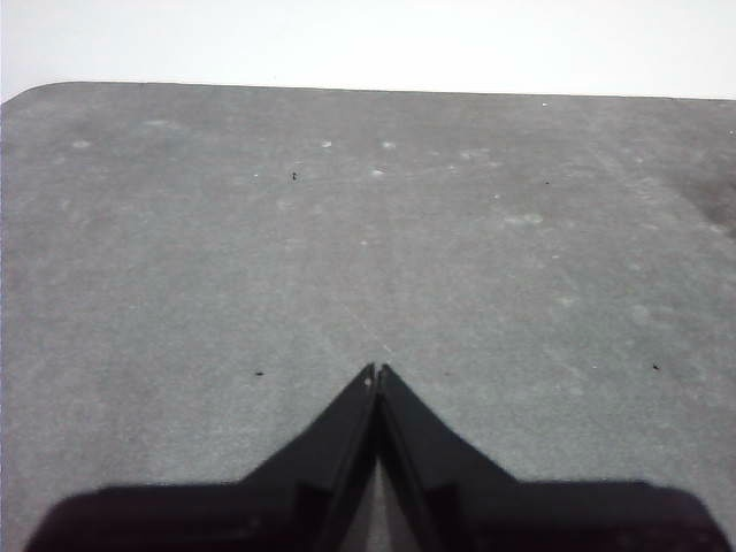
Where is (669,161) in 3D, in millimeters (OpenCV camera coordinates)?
(302, -119, 541)

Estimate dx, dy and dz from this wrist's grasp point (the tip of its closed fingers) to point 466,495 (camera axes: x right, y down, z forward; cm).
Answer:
(1.0, -0.4, -7.7)

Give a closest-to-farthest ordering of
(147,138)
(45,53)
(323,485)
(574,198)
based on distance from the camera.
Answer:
1. (323,485)
2. (574,198)
3. (147,138)
4. (45,53)

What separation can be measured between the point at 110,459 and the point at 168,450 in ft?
0.078

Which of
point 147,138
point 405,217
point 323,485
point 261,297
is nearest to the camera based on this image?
point 323,485

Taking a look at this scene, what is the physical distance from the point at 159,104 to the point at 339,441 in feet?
2.031

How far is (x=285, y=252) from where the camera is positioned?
370mm

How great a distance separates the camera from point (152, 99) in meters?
0.621

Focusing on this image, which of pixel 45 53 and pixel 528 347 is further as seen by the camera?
pixel 45 53

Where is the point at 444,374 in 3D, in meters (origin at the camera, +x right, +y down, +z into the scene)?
(0.036, 0.052, 0.279)

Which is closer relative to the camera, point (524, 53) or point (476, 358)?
point (476, 358)

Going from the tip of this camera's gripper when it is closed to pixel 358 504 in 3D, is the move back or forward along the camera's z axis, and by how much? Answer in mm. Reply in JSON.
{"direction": "back", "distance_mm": 31}

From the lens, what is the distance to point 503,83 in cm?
70.5

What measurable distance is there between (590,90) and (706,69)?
0.517 feet

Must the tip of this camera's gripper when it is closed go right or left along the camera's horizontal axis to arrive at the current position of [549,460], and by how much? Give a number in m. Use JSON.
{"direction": "right", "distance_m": 0.079}

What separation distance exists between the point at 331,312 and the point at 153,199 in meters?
0.203

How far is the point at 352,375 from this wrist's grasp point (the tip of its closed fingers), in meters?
0.146

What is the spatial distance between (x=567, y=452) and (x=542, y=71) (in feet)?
1.945

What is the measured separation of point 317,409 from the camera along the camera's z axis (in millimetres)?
255

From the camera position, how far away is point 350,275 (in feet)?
1.148

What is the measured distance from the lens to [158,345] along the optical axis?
0.941 ft

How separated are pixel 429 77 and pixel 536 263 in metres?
0.414

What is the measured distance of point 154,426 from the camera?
0.244 meters

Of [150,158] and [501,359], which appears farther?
[150,158]

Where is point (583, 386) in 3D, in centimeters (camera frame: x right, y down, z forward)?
(10.9, 5.8, 27.7)

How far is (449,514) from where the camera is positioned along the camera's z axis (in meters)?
0.061

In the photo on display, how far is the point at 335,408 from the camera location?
10.5 cm
